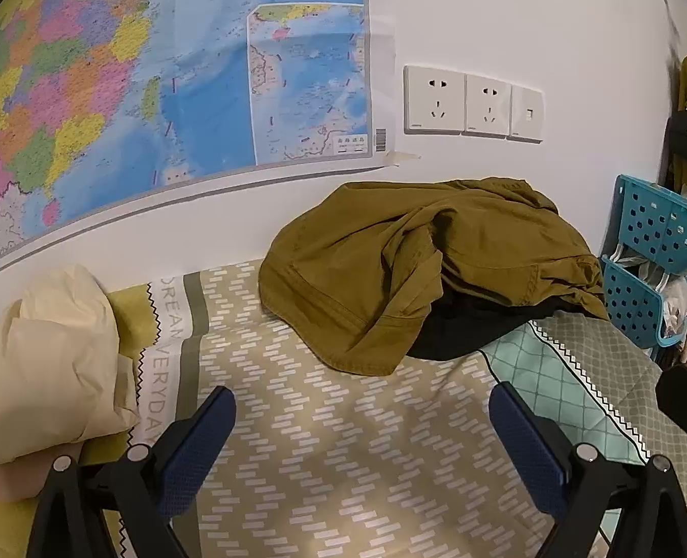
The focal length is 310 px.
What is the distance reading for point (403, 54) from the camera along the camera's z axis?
0.292 meters

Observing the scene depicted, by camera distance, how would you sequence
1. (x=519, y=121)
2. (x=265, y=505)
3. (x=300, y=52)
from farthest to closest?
(x=519, y=121) → (x=300, y=52) → (x=265, y=505)

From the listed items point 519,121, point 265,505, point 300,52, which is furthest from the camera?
point 519,121

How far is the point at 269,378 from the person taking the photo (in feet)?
0.917

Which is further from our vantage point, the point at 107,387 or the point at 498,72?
the point at 498,72

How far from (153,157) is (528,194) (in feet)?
1.468

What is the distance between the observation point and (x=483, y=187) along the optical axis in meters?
0.353

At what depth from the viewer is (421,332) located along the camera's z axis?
291mm

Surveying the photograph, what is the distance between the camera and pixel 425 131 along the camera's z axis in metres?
0.351

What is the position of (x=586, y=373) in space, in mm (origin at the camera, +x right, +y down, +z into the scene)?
(241, 90, 231)

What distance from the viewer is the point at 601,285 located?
0.293m

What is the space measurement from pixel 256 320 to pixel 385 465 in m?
0.238

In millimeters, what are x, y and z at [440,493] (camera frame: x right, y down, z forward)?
(66, 147, 171)

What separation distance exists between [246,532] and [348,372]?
169mm

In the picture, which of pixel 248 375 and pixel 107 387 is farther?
pixel 248 375

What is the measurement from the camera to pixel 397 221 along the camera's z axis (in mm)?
315

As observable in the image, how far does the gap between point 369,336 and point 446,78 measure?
323 millimetres

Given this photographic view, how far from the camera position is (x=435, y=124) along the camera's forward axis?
1.142ft

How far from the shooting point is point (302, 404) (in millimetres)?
253

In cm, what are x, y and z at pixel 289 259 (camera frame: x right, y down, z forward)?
(-6.0, -2.2, 34.5)

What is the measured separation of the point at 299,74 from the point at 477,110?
0.771ft

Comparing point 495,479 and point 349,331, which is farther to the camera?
point 349,331

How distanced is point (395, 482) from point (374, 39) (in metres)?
0.424
